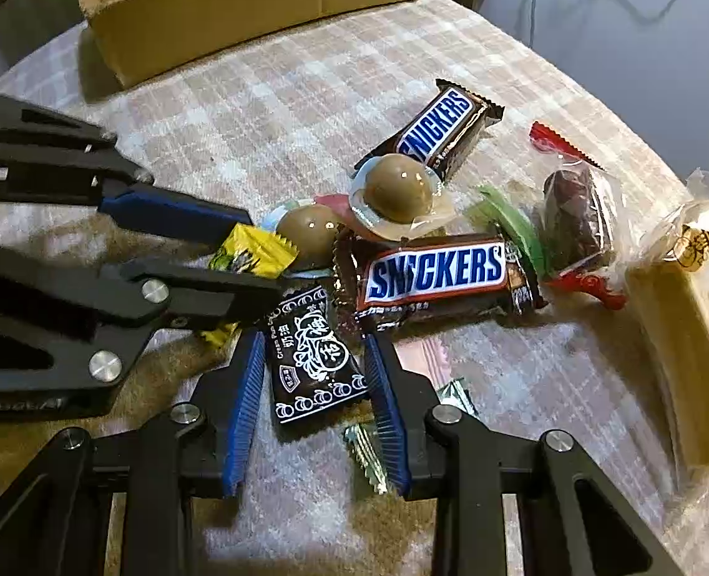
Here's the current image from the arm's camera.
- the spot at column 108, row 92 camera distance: 18.8 centimetres
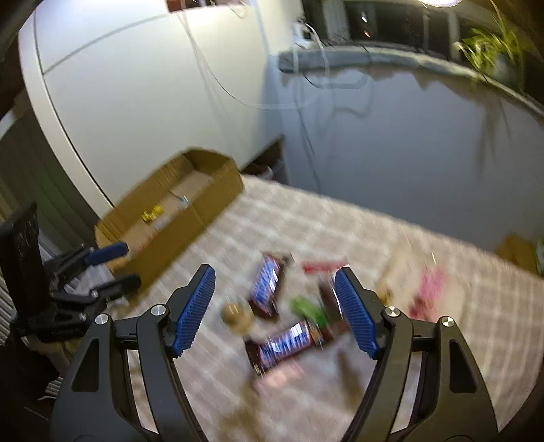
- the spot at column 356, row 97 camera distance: 50.5 centimetres
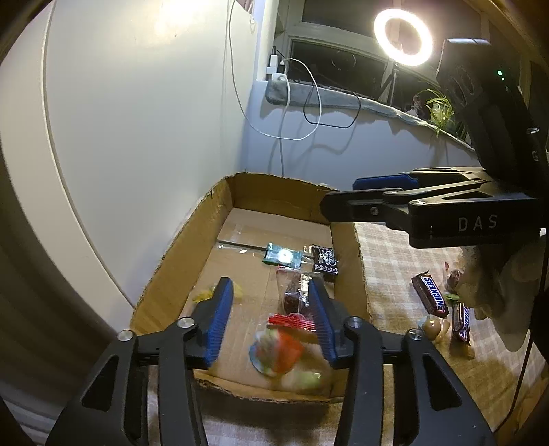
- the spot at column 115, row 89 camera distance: 10.8 centimetres
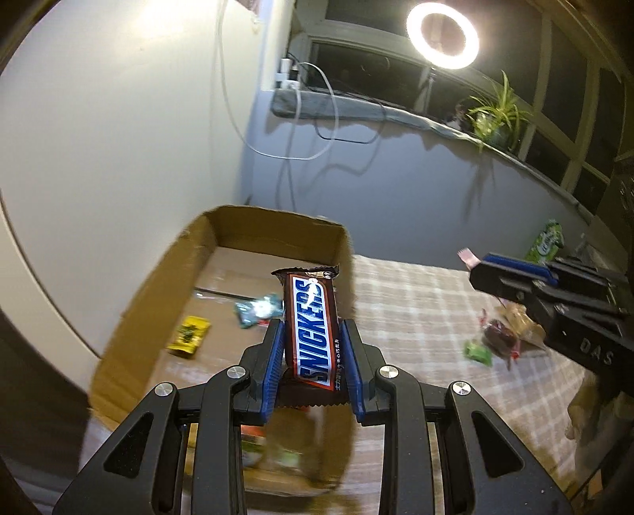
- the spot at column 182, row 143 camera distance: 27.0 centimetres
